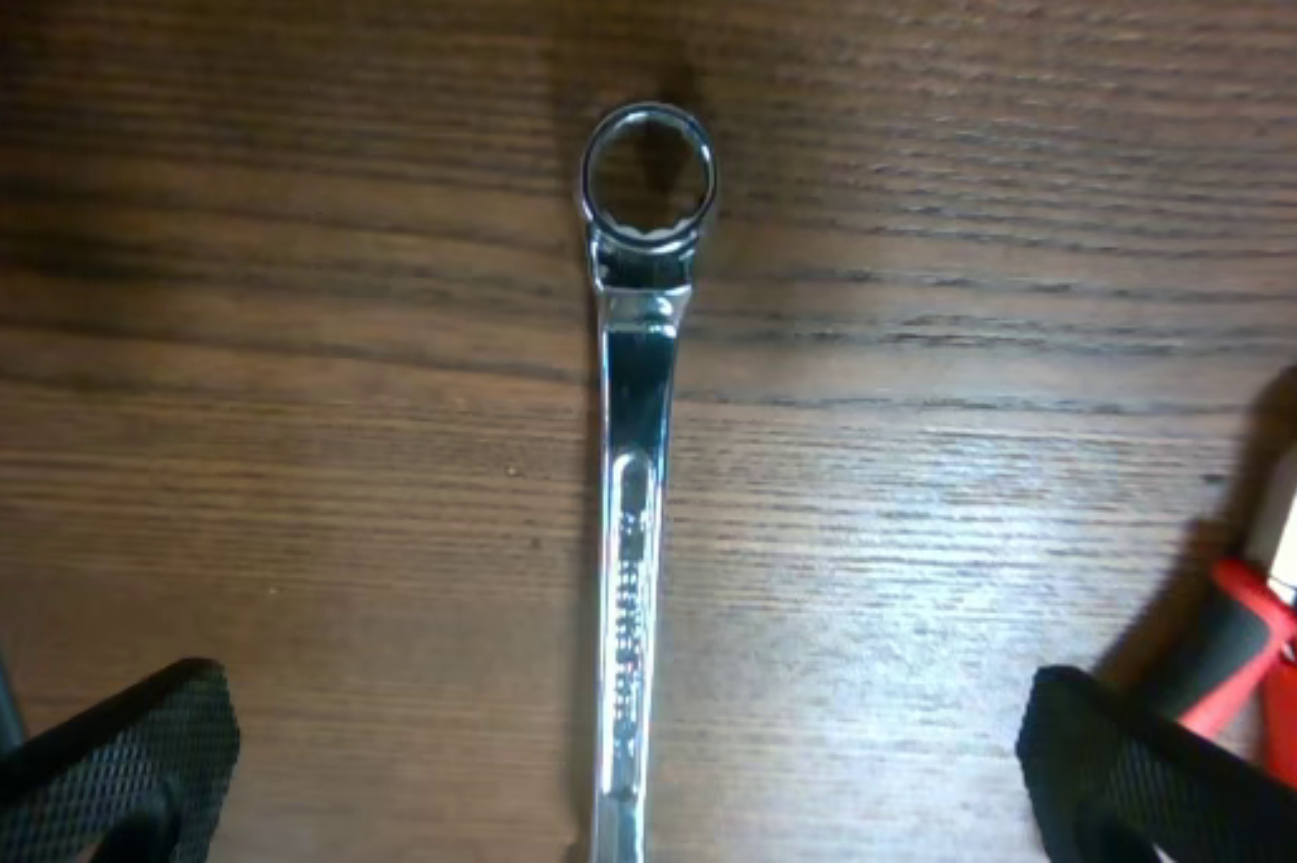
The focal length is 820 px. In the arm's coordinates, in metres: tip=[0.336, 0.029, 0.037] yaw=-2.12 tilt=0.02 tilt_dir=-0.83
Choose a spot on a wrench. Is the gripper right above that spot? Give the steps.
Wrench: pixel (642, 258)
Where the gripper would land: (625, 518)
Offset right in the image ≈ 0.003 m
Offset up in the image ≈ 0.044 m
Image right, in the arm's axes = (cos(yaw), sin(yaw)) = (cos(-2.12), sin(-2.12)) = (-0.522, -0.853)
Image up, in the arm's axes = (-sin(yaw), cos(yaw)) = (0.853, -0.522)
Move = offset right × image right + offset up × image up = 0.003 × (-0.522, -0.853) + 0.044 × (0.853, -0.522) = (0.036, -0.026) m
New position = tip + move = (0.336, 0.029) + (0.036, -0.026) = (0.372, 0.003) m
Distance to move = √(0.036² + (-0.026)²) = 0.044 m
Lined up (within 0.02 m)? 0.044 ≥ 0.02, so no
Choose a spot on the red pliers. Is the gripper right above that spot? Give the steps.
Red pliers: pixel (1280, 611)
Where the gripper would land: (625, 518)
Offset right in the image ≈ 0.107 m
Offset up in the image ≈ -0.013 m
Image right, in the arm's axes = (cos(yaw), sin(yaw)) = (cos(-2.12), sin(-2.12)) = (-0.522, -0.853)
Image up, in the arm's axes = (-sin(yaw), cos(yaw)) = (0.853, -0.522)
Move = offset right × image right + offset up × image up = 0.107 × (-0.522, -0.853) + (-0.013) × (0.853, -0.522) = (-0.067, -0.084) m
New position = tip + move = (0.336, 0.029) + (-0.067, -0.084) = (0.269, -0.055) m
Distance to move = √((-0.067)² + (-0.084)²) = 0.107 m
Lined up (within 0.02 m)? 0.107 ≥ 0.02, so no
